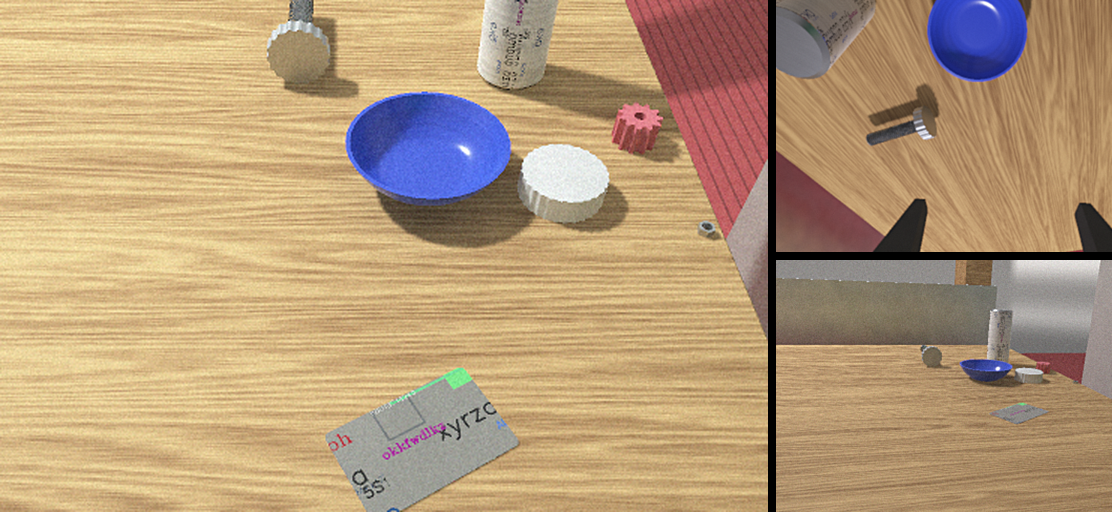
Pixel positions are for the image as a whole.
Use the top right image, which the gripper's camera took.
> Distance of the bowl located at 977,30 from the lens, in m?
0.313 m
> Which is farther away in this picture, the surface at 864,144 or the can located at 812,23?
the surface at 864,144
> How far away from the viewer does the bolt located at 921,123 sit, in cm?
36.1 cm
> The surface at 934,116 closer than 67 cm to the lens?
yes
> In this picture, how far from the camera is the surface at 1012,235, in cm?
62.9 cm
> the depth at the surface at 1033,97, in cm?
36.5 cm
